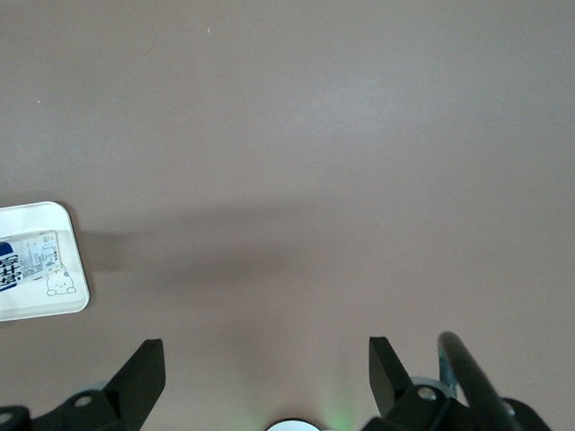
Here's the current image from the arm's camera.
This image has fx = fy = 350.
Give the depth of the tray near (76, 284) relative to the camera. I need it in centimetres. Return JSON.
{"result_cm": 66.7}

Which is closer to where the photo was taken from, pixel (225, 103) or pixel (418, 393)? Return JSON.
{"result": "pixel (418, 393)"}

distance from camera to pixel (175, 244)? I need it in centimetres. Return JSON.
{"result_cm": 65.3}

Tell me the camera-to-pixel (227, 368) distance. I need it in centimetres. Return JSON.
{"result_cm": 70.0}

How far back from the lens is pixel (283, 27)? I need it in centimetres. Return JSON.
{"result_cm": 57.3}

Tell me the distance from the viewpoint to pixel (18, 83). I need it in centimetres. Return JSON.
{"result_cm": 60.7}

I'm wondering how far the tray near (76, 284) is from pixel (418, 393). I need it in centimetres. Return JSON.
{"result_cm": 72.4}

